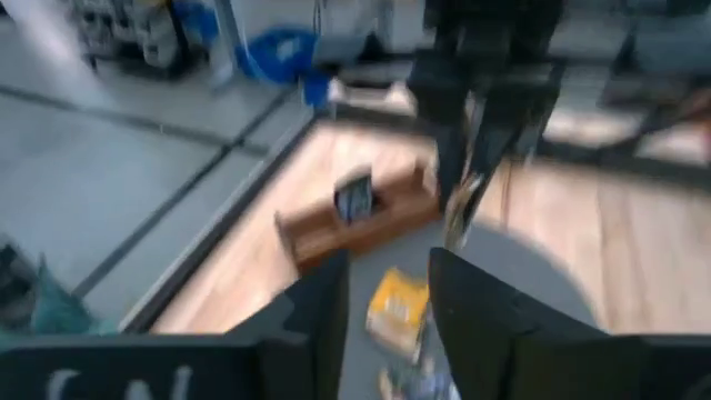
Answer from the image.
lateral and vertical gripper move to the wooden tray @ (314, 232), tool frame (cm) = 7.5 left; 16.6 down
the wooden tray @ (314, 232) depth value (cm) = 53.0
